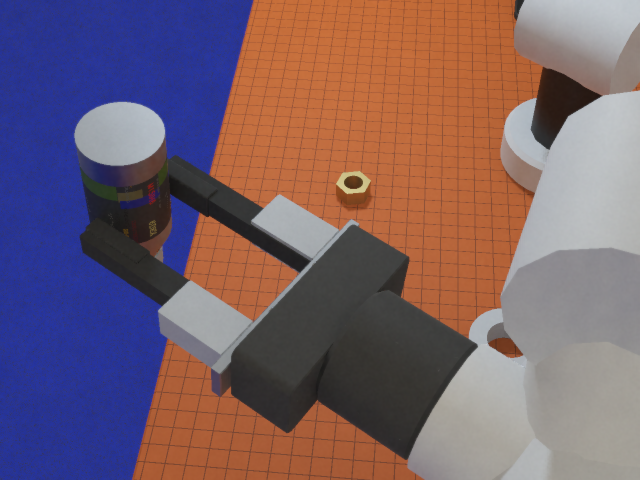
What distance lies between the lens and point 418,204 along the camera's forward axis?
31.89 inches

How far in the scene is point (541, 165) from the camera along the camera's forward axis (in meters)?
0.792

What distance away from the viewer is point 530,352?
0.395 meters

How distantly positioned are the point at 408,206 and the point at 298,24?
28.0 cm

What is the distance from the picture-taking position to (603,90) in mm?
720

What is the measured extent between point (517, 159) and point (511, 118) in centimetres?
4.4

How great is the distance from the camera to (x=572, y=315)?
0.370 m

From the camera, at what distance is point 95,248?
477 millimetres

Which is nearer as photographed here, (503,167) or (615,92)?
(615,92)

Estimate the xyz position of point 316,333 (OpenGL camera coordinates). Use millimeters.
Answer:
(-2, -42, -438)

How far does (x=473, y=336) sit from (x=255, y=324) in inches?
11.08

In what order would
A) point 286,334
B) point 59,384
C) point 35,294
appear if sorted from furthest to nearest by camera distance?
point 35,294 → point 59,384 → point 286,334

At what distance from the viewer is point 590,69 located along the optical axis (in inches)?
28.08

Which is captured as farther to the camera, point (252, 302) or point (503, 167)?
point (503, 167)

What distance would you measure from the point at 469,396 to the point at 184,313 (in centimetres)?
13.8

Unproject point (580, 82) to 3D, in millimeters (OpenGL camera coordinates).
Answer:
(200, 121, -739)

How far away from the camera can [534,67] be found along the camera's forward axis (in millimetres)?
934
